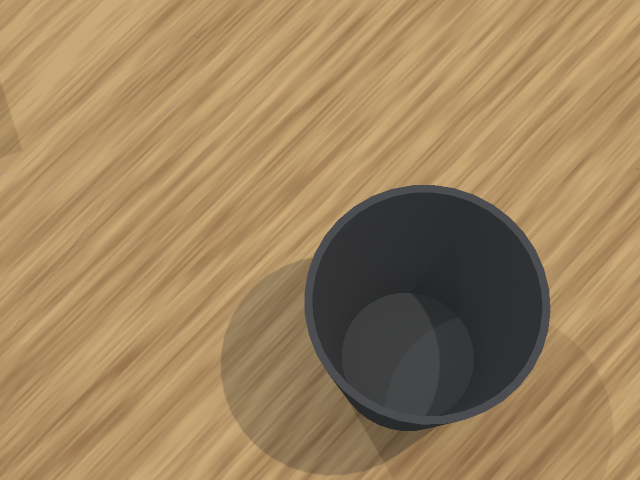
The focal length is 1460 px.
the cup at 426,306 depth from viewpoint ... 25.3 in.
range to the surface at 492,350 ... 23.8 in.
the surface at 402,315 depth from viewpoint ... 25.3 in.
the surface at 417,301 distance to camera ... 25.3 in.
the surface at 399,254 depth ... 23.8 in.
